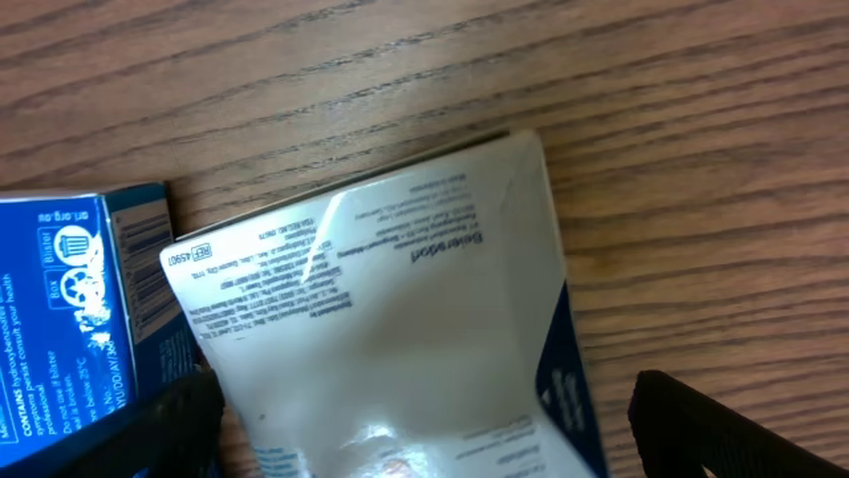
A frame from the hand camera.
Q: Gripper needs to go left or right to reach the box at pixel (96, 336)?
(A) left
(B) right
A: A
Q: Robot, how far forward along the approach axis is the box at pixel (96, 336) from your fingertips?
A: 0.3 in
